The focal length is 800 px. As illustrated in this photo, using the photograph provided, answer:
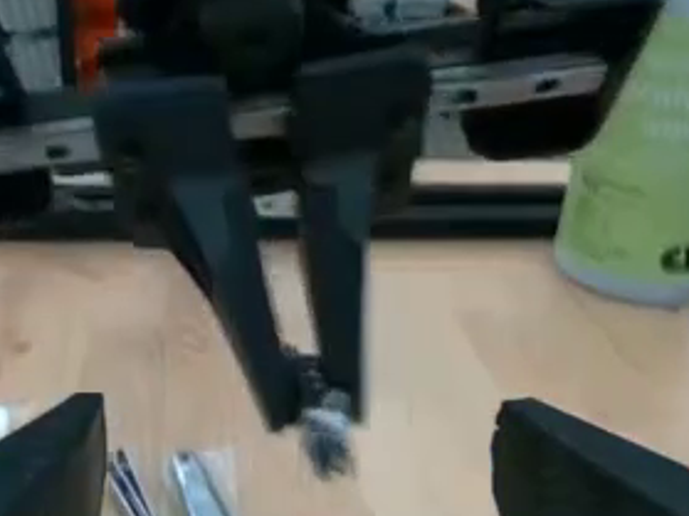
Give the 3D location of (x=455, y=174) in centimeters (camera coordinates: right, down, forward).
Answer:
(9.4, -7.3, 73.4)

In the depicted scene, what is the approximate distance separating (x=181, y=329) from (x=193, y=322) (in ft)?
0.035

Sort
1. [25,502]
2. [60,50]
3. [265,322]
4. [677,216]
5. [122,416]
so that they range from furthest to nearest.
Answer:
1. [60,50]
2. [677,216]
3. [122,416]
4. [265,322]
5. [25,502]

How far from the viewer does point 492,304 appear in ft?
1.804

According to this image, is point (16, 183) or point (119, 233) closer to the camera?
point (16, 183)

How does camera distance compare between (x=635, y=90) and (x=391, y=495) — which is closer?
(x=391, y=495)

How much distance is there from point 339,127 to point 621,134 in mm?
401

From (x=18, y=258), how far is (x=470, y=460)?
13.58 inches

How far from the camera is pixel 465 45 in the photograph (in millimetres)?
200

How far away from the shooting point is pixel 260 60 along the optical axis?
188 mm

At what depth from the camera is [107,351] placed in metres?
0.452

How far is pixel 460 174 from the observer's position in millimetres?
735

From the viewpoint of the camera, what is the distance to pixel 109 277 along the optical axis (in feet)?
1.755

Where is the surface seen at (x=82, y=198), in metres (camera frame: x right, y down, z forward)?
(-0.204, -0.046, 0.601)

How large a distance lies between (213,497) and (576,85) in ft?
0.760

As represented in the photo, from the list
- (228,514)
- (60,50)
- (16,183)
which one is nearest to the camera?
(16,183)

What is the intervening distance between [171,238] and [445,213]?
0.479m

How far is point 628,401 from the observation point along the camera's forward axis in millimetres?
460

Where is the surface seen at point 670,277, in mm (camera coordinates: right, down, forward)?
(207, 14, 555)

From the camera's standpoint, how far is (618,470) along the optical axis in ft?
0.278

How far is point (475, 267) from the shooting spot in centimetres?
59.9

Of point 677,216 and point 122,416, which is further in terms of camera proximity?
point 677,216

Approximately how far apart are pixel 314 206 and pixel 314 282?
0.017 meters
